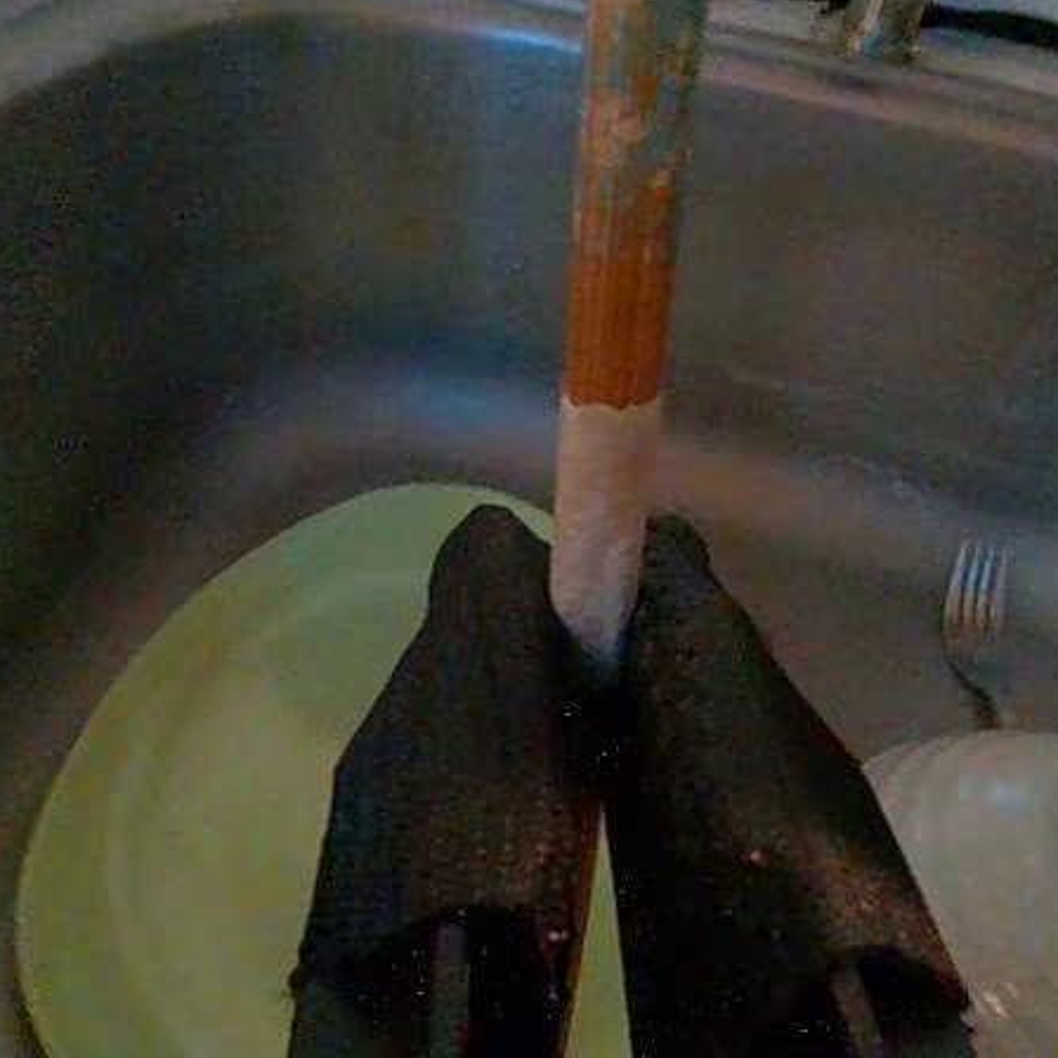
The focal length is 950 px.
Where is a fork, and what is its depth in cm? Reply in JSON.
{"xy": [974, 591], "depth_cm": 39.7}
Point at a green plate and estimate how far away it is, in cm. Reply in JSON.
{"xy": [178, 832], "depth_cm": 26.1}
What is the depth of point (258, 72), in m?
0.307
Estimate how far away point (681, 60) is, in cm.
6.6
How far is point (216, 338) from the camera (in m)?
0.337
